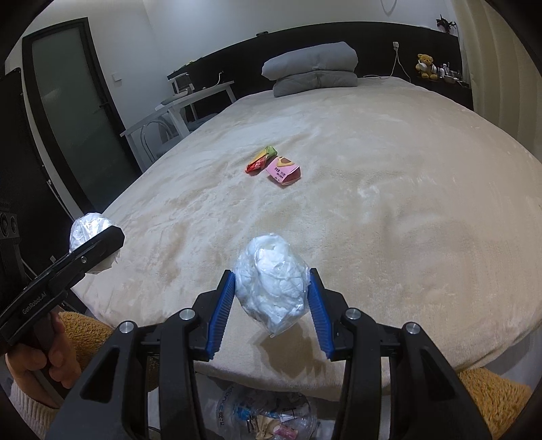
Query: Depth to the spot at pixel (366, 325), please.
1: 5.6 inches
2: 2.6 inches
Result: 2: 2.6 inches
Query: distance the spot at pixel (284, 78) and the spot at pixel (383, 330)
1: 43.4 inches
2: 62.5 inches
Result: 2: 62.5 inches
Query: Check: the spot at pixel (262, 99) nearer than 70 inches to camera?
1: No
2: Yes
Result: 2: Yes
